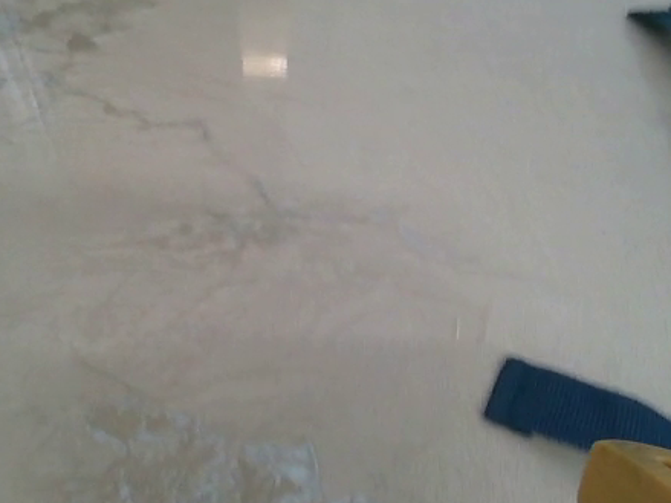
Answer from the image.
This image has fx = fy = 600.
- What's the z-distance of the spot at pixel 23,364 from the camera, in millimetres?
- 189 mm
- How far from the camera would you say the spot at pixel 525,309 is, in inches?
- 8.6 in
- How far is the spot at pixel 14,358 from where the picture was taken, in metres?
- 0.190 m
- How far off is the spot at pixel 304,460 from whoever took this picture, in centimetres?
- 17.8 cm
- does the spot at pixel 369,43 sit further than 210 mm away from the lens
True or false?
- true
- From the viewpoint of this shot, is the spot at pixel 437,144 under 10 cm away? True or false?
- false
